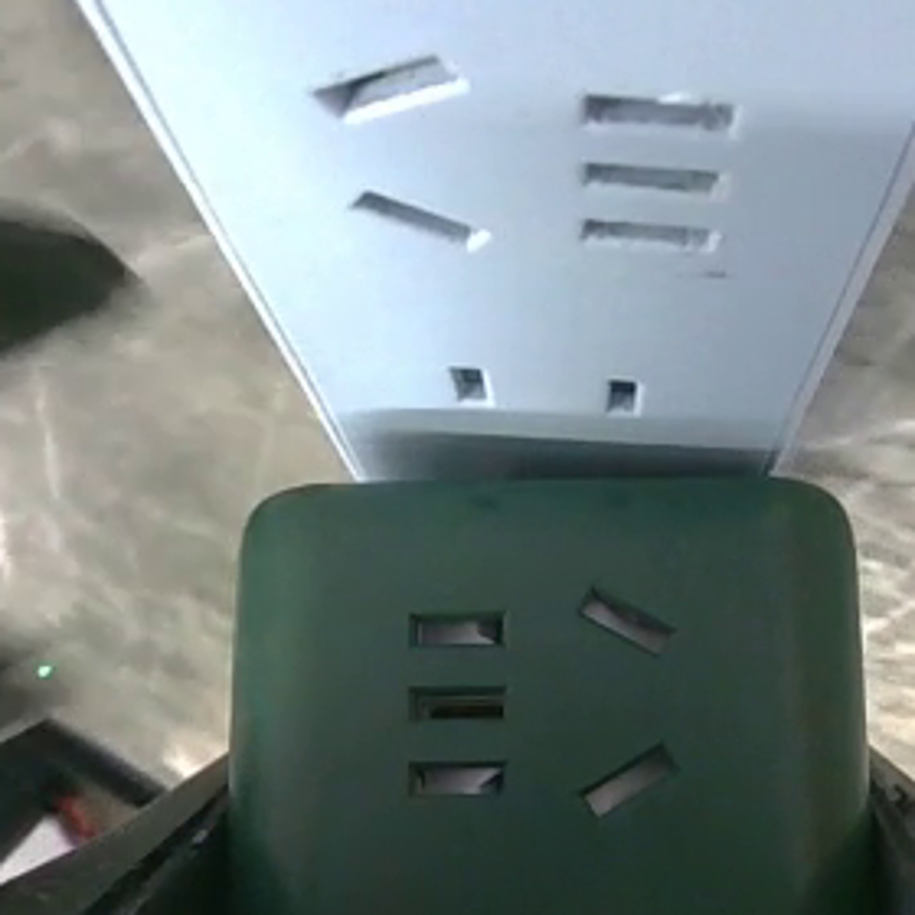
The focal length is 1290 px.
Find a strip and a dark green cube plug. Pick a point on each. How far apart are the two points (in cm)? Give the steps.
Strip: pixel (550, 112), depth: about 6.7 cm
Dark green cube plug: pixel (544, 798), depth: about 10.7 cm
Gap across the image: about 4.2 cm
Depth gap = 10.7 - 6.7 = 4.0 cm
Distance = sqrt(gap across the image^2 + depth gap^2) = sqrt(4.2^2 + 4.0^2) = 5.8 cm
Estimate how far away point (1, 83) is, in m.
0.240
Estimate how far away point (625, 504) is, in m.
0.114
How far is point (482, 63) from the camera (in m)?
0.063
